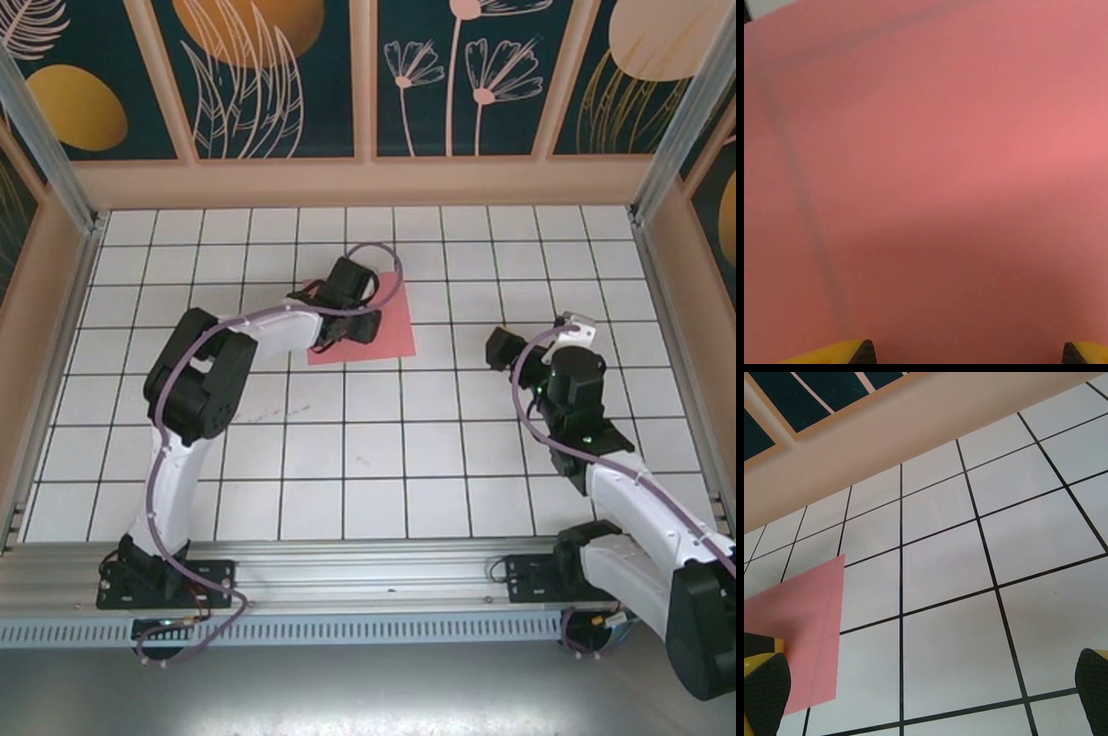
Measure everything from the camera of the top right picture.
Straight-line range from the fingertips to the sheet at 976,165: 1.8 inches.
